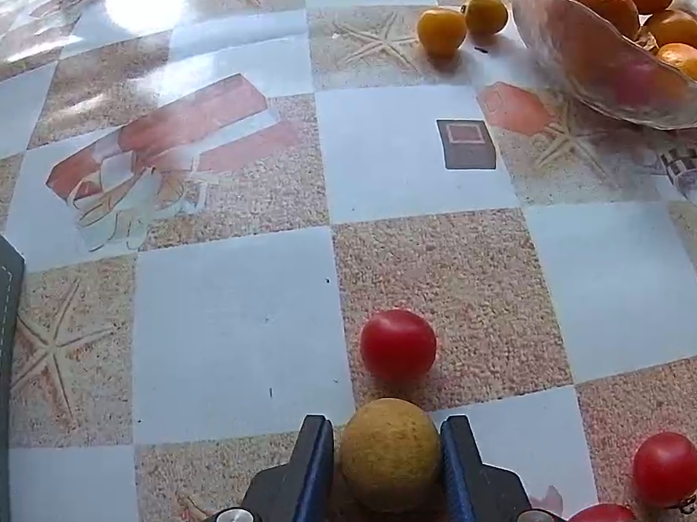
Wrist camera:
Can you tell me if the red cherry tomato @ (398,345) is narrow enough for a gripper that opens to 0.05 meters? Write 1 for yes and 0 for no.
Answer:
1
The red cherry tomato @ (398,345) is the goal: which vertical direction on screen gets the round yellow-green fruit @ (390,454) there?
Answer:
up
